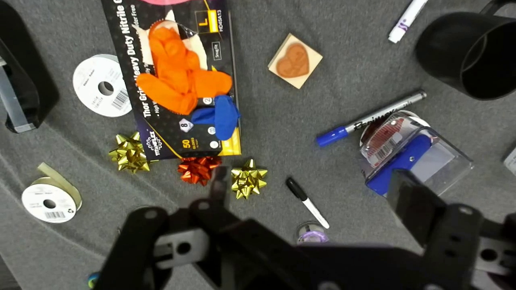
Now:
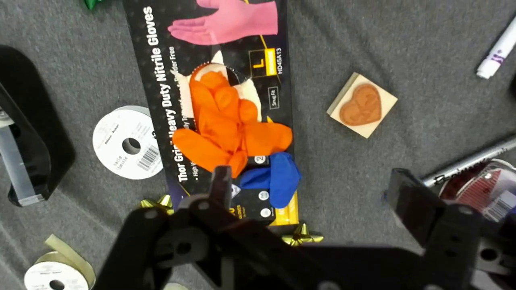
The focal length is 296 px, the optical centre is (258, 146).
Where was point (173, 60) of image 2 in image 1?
[134, 16]
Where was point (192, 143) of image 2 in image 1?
[152, 86]
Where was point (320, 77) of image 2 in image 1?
[261, 36]
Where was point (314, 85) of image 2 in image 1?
[257, 42]
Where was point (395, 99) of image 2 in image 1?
[320, 56]
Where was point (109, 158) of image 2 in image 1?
[88, 98]
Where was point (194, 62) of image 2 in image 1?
[151, 19]
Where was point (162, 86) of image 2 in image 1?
[126, 37]
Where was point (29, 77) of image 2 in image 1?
[16, 26]
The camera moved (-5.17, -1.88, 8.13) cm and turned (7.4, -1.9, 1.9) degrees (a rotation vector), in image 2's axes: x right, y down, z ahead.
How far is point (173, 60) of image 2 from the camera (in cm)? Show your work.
Match in image 1: (134, 16)
Lens distortion: small
Corrected for the turn = (134, 16) rotated by (-7.4, 1.9, -1.9) degrees = (147, 64)
Disparity in x = 147 - 173 = -26 px
Pixels from centre = 147 - 258 = -111 px
Depth = (focal length × move right - pixels from centre × move ahead) / disparity = (296 × (-5.17) - (-111) × 8.13) / (-26) = (-1530.32 - (-902.43)) / (-26) = -627.89 / (-26) = 24.1 cm
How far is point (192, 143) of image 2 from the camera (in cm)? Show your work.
Match in image 1: (152, 86)
Lens distortion: small
Corrected for the turn = (152, 86) rotated by (-7.4, 1.9, -1.9) degrees = (163, 129)
Disparity in x = 163 - 192 = -29 px
Pixels from centre = 163 - 258 = -95 px
Depth = (focal length × move right - pixels from centre × move ahead) / disparity = (296 × (-5.17) - (-95) × 8.13) / (-29) = (-1530.32 - (-772.35)) / (-29) = -757.97 / (-29) = 26.1 cm
